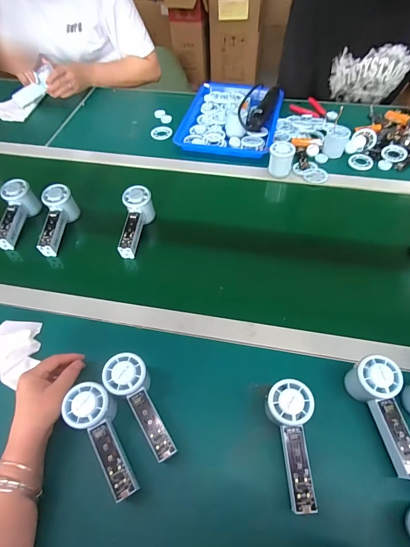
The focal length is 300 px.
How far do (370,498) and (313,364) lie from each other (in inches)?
7.23

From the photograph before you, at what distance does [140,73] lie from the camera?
1098 mm

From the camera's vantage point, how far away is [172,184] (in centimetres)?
78.8

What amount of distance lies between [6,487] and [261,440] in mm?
328

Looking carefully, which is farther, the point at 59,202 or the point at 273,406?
the point at 59,202

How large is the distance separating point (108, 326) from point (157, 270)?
0.360 metres

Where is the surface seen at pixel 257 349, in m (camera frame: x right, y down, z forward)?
(0.084, 0.123, 0.456)

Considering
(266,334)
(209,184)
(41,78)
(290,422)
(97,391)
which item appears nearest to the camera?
(290,422)

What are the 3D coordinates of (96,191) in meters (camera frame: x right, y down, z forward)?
(-0.322, -0.236, 0.945)

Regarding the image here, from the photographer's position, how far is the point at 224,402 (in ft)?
1.401

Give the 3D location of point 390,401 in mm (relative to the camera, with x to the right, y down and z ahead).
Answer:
(250, 173, 367)

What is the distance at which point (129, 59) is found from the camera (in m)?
1.055

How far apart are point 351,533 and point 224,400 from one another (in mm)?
228

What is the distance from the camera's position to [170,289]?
2.876 feet

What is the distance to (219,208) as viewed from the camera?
2.756 ft

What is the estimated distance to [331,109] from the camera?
36.04 inches

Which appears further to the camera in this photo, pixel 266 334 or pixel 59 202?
pixel 59 202

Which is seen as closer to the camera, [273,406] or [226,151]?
[273,406]

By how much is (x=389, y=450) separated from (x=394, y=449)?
0.034ft

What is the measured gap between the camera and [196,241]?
2.840ft

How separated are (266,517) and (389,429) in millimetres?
200

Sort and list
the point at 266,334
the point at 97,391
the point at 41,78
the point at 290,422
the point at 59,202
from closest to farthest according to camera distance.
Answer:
the point at 290,422, the point at 97,391, the point at 266,334, the point at 59,202, the point at 41,78

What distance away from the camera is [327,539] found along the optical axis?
323mm
